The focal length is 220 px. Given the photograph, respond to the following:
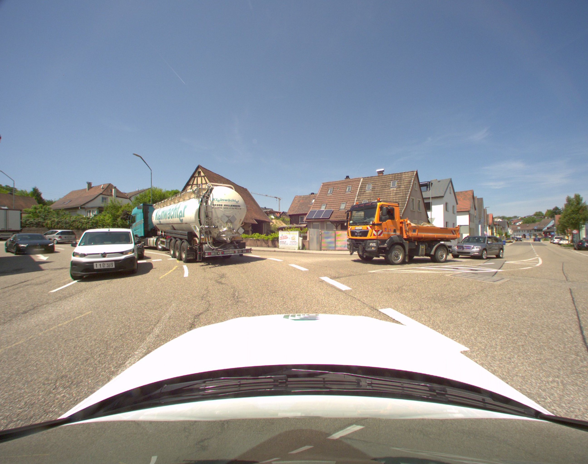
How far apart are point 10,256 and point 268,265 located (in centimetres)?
1911

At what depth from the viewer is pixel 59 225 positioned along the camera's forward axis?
1174 inches

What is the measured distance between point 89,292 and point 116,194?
4965 centimetres

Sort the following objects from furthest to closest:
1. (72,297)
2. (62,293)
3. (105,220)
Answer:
(105,220) → (62,293) → (72,297)

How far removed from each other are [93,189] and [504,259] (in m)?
65.0

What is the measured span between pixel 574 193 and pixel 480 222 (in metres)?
22.5

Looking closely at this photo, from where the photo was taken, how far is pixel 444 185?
102 feet

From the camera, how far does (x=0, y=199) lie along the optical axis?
56.6 meters

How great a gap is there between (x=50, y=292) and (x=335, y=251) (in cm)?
1610

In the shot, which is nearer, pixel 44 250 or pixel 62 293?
pixel 62 293

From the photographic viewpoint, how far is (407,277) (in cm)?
716

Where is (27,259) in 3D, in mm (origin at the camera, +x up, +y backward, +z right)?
(-1753, -13447, -16563)

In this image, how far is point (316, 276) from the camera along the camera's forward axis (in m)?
7.23

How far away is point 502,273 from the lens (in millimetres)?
8454

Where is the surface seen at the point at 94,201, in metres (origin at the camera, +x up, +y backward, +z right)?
(5.39, -40.65, -37.61)

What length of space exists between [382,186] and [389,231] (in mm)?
15971

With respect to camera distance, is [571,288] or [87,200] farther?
[87,200]

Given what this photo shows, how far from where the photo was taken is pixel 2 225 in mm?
27027

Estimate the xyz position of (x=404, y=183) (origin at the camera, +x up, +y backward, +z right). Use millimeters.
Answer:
(4952, -23384, 11340)

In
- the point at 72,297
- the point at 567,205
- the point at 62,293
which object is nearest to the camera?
the point at 72,297

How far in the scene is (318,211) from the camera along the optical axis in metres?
26.2

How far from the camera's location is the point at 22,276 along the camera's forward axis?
8.38 meters

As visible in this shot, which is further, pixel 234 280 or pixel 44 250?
pixel 44 250
